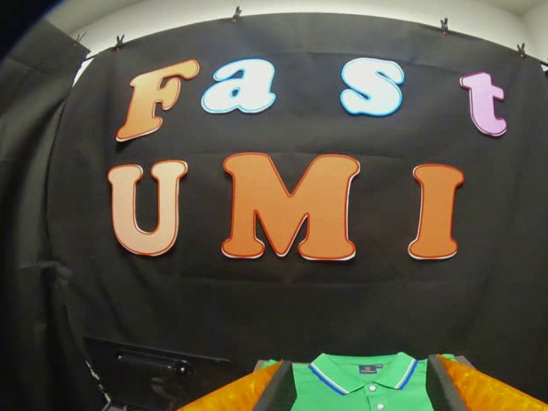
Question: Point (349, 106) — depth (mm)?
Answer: 789 millimeters

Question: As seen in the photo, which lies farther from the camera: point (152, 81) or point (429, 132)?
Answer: point (152, 81)

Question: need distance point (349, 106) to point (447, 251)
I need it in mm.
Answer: 581 millimeters

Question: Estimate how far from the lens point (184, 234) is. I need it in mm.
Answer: 810 millimeters

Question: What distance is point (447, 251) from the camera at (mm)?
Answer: 710 millimeters

